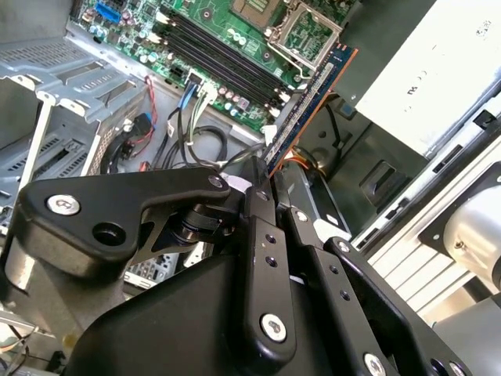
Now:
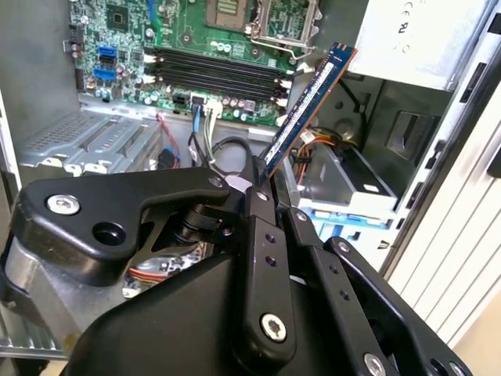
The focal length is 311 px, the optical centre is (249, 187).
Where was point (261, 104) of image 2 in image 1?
[253, 106]
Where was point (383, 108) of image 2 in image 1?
[359, 152]
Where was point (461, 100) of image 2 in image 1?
[434, 170]
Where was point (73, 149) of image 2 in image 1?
[49, 76]
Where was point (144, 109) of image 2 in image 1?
[135, 65]
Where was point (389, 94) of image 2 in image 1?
[369, 141]
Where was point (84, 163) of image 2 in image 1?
[60, 96]
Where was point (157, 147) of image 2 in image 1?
[136, 109]
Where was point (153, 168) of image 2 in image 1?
[126, 128]
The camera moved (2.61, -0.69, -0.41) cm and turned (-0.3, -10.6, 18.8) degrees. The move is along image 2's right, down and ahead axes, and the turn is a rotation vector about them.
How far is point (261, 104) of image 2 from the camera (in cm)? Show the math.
Same point in image 1: (253, 106)
Lens distortion: small
Corrected for the turn = (253, 106) rotated by (0.3, 10.6, -18.8) degrees = (283, 97)
Shift in x = 283 - 261 = 22 px
Pixels from centre = 283 - 249 = 34 px
Depth = (focal length · move right - pixels from centre · move ahead) / shift = (311 · 2.61 - 34 · (-0.41)) / 22 = (811.71 - (-13.94)) / 22 = 825.65 / 22 = 37.5 cm
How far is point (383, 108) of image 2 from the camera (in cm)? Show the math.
Same point in image 1: (359, 152)
Lens distortion: small
Corrected for the turn = (359, 152) rotated by (0.3, 10.6, -18.8) degrees = (408, 101)
Shift in x = 408 - 383 = 25 px
Pixels from centre = 408 - 249 = 159 px
Depth = (focal length · move right - pixels from centre · move ahead) / shift = (311 · 2.61 - 159 · (-0.41)) / 25 = (811.71 - (-65.19)) / 25 = 876.9 / 25 = 35.1 cm
